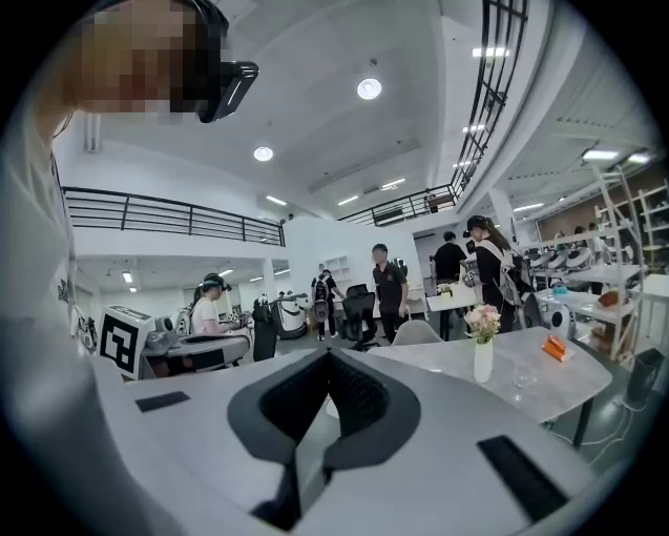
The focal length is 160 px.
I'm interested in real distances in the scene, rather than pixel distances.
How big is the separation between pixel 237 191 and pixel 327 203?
5.05m

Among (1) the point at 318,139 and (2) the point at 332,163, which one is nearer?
(1) the point at 318,139

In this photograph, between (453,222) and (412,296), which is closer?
(412,296)

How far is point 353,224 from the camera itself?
4.13 metres

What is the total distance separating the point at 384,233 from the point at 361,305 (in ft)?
7.76

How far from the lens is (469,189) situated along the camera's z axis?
9.094 feet

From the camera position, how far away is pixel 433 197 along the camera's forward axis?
15.707 ft

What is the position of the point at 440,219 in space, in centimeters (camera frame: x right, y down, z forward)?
(344.9, -159.8, 452.0)

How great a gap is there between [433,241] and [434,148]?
351.1 cm

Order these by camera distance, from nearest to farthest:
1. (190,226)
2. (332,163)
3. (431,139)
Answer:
(190,226)
(431,139)
(332,163)

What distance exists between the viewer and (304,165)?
5579 millimetres

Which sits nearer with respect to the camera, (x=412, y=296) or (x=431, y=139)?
(x=412, y=296)

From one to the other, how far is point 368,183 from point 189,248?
765.0cm

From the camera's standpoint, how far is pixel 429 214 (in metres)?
4.62

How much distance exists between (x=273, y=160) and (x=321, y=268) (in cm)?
433.8

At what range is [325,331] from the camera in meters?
3.73

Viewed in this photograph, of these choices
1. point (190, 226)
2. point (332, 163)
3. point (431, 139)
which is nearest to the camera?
point (190, 226)

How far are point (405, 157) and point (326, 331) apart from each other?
7375 mm

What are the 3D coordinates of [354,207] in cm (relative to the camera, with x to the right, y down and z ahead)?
(118.3, -357.5, 903.1)

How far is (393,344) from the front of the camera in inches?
46.42

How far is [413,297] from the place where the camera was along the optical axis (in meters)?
3.31

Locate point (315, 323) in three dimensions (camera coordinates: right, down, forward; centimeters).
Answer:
(-52.2, 153.0, 423.4)

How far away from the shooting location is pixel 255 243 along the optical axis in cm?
413.2
